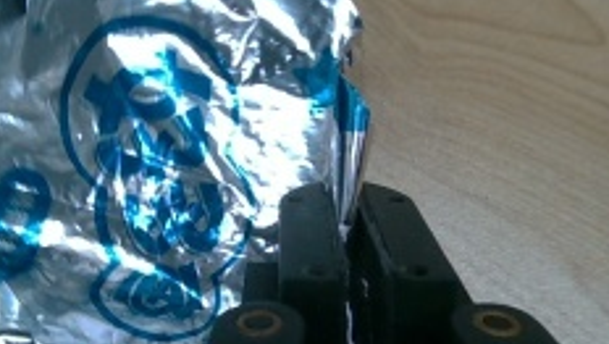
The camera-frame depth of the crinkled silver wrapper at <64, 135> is 11 cm.
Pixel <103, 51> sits 11 cm from the camera.
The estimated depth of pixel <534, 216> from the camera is 12 cm.
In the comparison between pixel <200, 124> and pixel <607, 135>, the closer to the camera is pixel <200, 124>.
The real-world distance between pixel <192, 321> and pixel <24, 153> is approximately 5 cm.
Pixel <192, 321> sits 9 cm from the camera.
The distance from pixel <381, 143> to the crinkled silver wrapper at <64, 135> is 6 cm.
